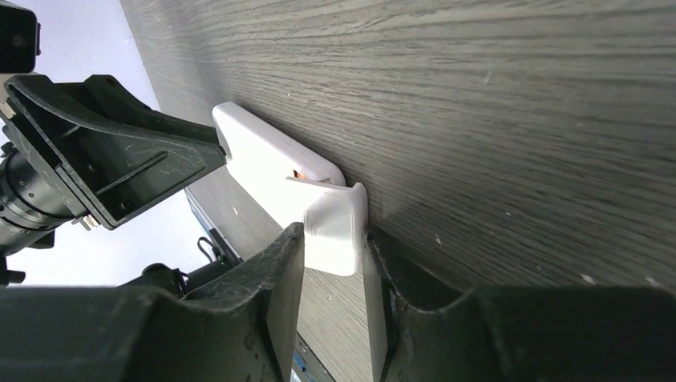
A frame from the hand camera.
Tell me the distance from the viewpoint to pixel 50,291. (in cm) Approximately 3.5 cm.
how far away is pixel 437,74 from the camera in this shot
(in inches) Approximately 3.6 in.
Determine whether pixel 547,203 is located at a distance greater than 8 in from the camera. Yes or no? No.
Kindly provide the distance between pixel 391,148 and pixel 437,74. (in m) Approximately 0.033 m.
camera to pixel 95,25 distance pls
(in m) Approximately 0.548 m.
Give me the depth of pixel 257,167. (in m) Approximately 0.201 m.
